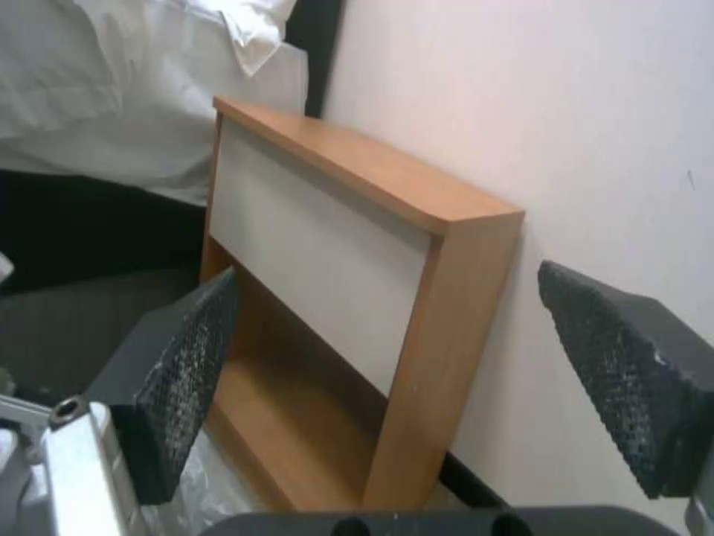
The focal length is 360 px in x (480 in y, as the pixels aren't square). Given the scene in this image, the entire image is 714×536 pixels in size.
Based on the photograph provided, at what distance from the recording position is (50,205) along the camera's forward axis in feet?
1.622

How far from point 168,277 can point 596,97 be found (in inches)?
29.68

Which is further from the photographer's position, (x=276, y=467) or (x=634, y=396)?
(x=276, y=467)

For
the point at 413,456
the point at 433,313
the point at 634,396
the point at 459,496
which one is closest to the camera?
the point at 634,396

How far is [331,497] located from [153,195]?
47.2 centimetres

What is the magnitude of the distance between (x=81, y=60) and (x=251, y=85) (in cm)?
28.5

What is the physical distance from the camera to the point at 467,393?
67.1 cm

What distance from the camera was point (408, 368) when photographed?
386 millimetres

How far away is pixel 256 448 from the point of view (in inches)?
23.48

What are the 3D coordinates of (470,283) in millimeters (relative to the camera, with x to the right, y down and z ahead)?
(144, 16, 460)

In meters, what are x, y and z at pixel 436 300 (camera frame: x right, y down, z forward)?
(0.084, 0.027, 0.385)

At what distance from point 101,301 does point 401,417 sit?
1.718 feet

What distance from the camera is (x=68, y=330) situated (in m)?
0.570

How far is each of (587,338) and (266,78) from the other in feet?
2.242

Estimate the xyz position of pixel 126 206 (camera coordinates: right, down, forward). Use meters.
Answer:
(-0.372, -0.071, 0.576)

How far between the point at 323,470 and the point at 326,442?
0.052 metres

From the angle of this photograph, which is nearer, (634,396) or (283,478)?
(634,396)

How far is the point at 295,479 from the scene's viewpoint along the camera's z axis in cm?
57.7

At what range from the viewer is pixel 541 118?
0.561m

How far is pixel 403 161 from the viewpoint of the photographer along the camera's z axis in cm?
59.8

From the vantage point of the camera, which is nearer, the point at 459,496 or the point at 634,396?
the point at 634,396

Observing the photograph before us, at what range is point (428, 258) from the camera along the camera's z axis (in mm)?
360

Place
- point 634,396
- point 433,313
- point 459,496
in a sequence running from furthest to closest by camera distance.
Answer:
point 459,496 > point 433,313 > point 634,396
